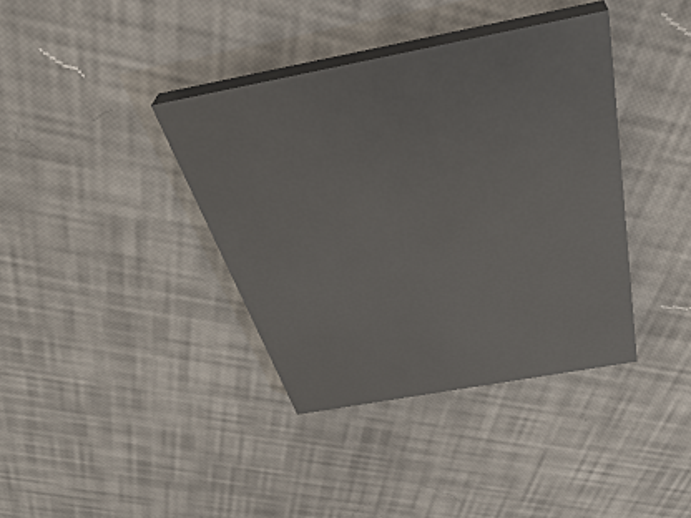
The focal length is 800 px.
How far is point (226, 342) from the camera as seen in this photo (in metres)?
0.180

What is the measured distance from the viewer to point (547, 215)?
0.148 m

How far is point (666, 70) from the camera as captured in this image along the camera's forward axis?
134mm

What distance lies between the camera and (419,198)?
0.486 feet

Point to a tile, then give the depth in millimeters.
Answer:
[421,208], 149 millimeters

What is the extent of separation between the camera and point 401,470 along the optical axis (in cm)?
20.1

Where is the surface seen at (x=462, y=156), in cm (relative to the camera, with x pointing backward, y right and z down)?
(-14.2, 2.1, -1.8)

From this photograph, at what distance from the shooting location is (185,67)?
0.471 feet

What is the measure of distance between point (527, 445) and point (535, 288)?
5.3 cm

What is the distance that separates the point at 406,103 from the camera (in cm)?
13.8

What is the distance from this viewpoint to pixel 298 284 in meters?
0.163

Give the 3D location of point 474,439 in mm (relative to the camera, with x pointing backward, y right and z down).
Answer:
(-192, 31, 44)
